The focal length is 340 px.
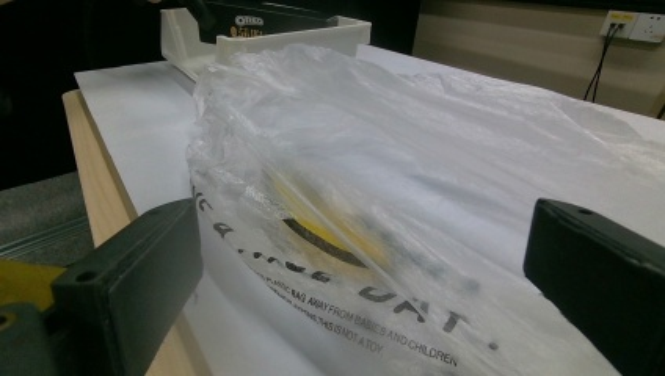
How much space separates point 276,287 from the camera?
6.16 inches

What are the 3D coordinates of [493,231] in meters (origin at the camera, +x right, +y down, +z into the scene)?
(0.107, 0.029, 0.226)

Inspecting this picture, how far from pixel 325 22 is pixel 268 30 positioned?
7.3 cm

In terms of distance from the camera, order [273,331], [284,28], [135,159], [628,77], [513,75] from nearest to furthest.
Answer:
[273,331] → [135,159] → [284,28] → [628,77] → [513,75]

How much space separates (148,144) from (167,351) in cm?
22.7

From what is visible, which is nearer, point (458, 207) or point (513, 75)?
point (458, 207)

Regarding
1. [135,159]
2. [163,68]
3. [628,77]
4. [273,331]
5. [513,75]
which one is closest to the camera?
[273,331]

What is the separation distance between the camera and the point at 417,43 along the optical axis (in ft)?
5.806

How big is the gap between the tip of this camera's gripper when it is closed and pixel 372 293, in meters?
0.049

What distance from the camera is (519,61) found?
1416 millimetres

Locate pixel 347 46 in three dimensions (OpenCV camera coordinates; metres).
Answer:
(0.020, -0.180, 0.434)

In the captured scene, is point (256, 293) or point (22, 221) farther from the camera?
point (22, 221)

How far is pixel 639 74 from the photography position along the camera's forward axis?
1.149 m

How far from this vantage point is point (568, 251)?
0.076 metres

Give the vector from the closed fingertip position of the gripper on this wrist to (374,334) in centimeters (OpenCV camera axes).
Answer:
(0.7, 5.1, 2.0)

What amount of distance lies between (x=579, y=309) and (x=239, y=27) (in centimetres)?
47.4

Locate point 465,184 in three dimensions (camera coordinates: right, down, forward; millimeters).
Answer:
(106, -3, 271)

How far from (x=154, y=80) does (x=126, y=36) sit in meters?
0.707

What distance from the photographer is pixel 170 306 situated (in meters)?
0.075

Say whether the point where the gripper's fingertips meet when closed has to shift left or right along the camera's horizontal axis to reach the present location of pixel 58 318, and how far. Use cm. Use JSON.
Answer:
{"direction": "left", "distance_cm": 5.3}

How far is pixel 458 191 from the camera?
263mm

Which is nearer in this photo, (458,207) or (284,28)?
(458,207)

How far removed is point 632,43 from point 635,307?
151.5 centimetres

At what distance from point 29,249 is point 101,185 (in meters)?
1.240

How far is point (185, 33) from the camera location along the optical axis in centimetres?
56.2

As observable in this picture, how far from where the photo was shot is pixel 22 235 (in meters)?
1.231

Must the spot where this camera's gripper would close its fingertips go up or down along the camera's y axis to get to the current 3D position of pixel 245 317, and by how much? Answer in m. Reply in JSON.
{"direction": "down", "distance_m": 0.062}
